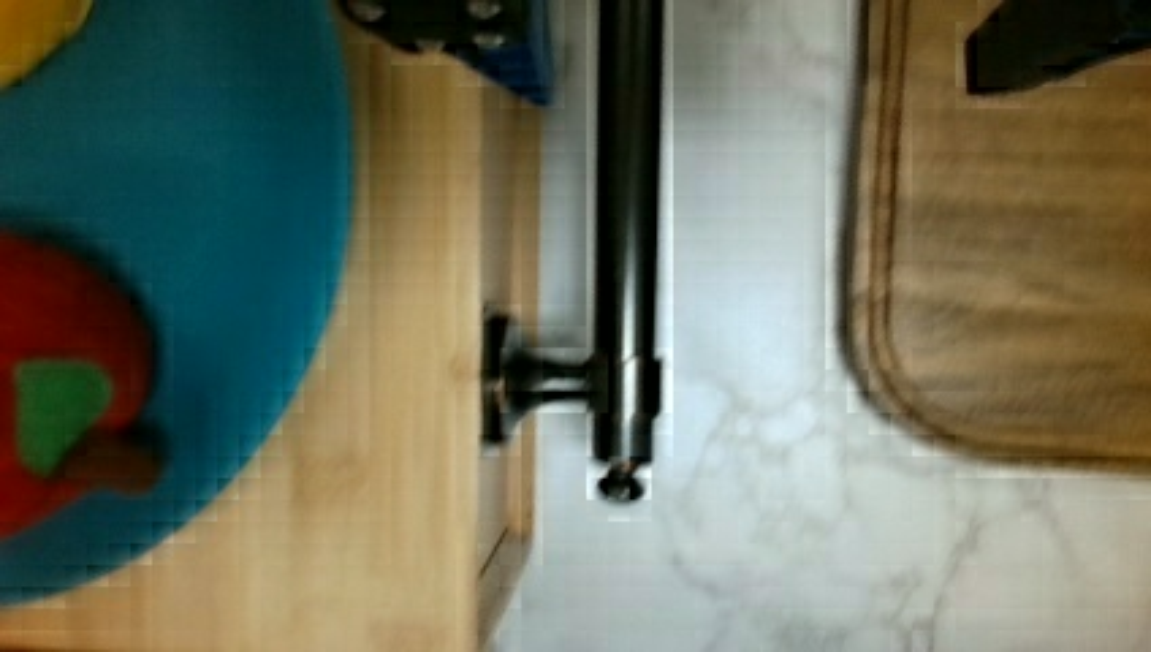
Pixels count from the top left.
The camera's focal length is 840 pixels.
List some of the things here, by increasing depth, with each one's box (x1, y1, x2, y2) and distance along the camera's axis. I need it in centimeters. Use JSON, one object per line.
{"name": "red toy apple", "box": [0, 234, 160, 535], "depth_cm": 18.5}
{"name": "blue plate", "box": [0, 0, 350, 603], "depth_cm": 22.9}
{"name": "light wooden drawer", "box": [0, 33, 540, 652], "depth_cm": 23.6}
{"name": "black metal bar handle", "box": [592, 0, 665, 481], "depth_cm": 26.6}
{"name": "brown wooden tray", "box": [850, 0, 1151, 467], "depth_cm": 32.8}

